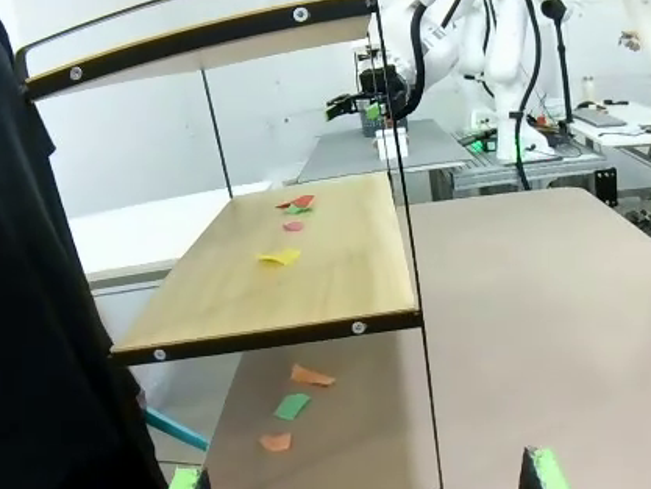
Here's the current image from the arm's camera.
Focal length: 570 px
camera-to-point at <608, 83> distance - 325.4 cm
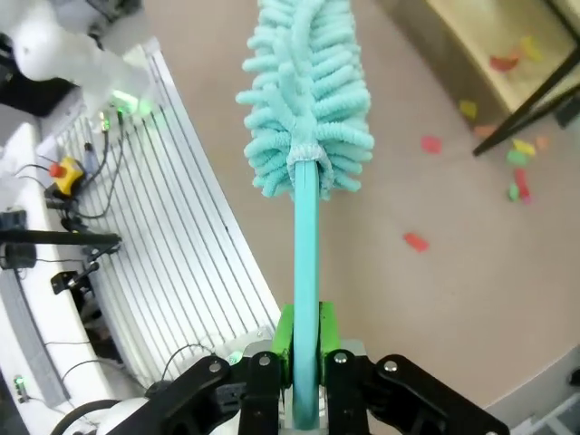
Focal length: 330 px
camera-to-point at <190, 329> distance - 69.2 cm
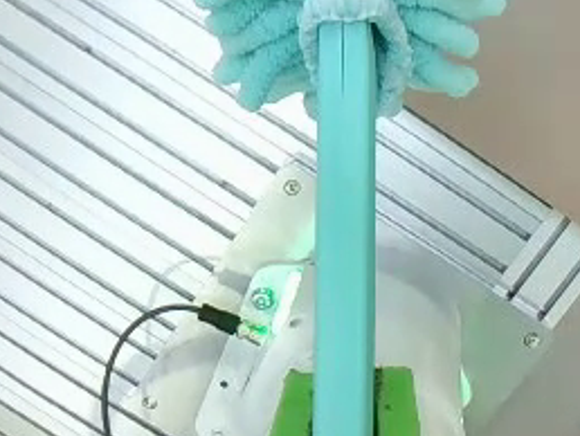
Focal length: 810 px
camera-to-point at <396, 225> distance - 56.8 cm
